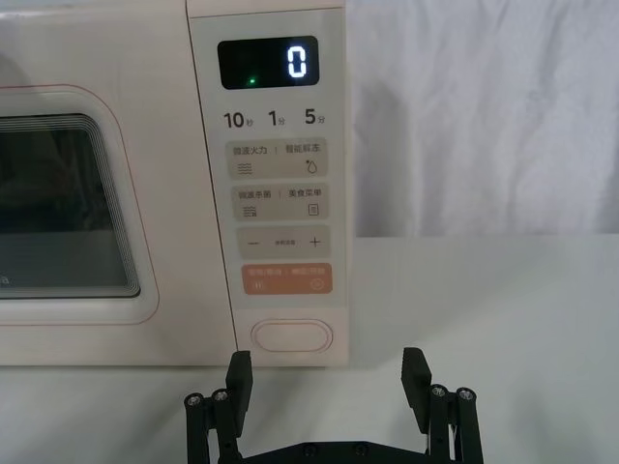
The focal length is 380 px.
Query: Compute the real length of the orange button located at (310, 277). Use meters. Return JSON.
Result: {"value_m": 0.059}
